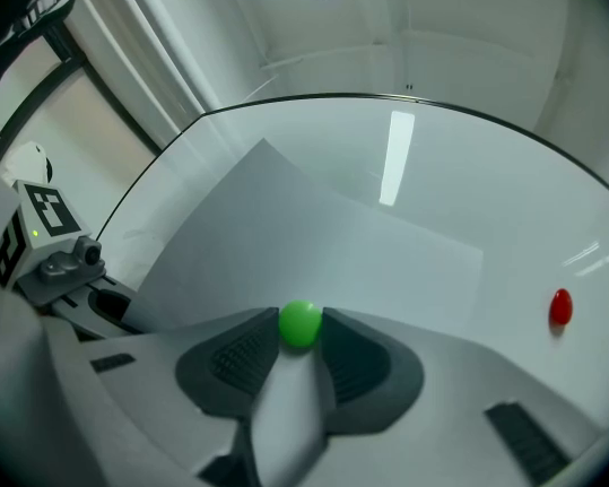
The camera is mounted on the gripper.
The depth of the spot at column 401, row 312 is 11.9 cm.
The direct distance between the spot at column 345, row 270 and the spot at column 290, row 105 works out to 31.5 cm.
Between the spot at column 310, row 244 and the spot at column 290, row 105, the lens is nearest to the spot at column 310, row 244.
How much farther the spot at column 321, row 240 is than the spot at column 409, row 295 from the camera: 2.9 cm.
In camera coordinates, the spot at column 345, row 270 has a depth of 12.8 cm.
The camera is separated from the spot at column 254, row 335 by 8.3 cm.
